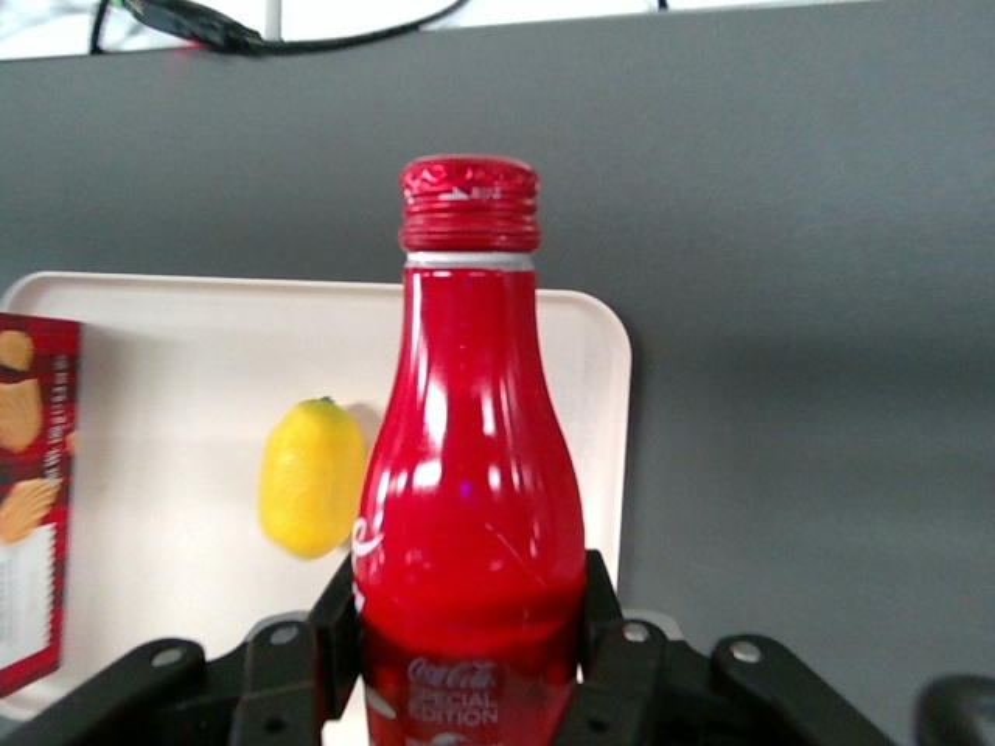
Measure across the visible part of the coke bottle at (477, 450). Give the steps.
Actual size ≈ 3.8 cm
Edges: (373, 450), (568, 450)
Size in the image = 568 - 373 = 195 px
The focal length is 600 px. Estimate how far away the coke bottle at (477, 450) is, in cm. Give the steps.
Depth = focal length · actual size / size in the image = 600 · 3.8 / 195 = 11.7 cm
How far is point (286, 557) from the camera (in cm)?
33.8
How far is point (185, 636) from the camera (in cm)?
34.6
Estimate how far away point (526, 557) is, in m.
0.108
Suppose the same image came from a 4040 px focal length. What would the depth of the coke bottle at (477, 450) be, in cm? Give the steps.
Depth = focal length · actual size / size in the image = 4040 · 3.8 / 195 = 78.7 cm
